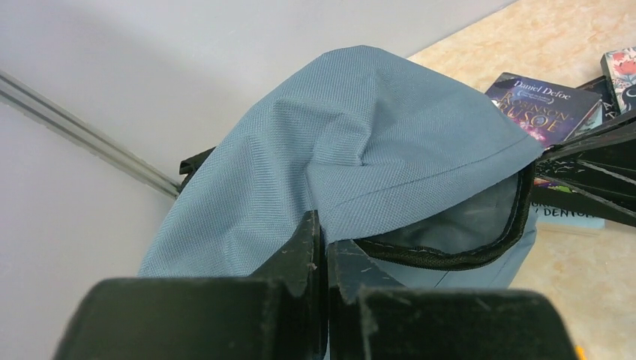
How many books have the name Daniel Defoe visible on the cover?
One book shows the name Daniel Defoe.
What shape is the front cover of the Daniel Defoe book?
Rectangular
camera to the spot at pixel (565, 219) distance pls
About 42.8cm.
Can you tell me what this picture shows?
A gripper is by a grey-blue fabric item with black edging, with several books lying on a light speckled surface behind it.
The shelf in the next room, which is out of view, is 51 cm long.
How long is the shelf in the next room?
The shelf in the next room is 51 cm long.
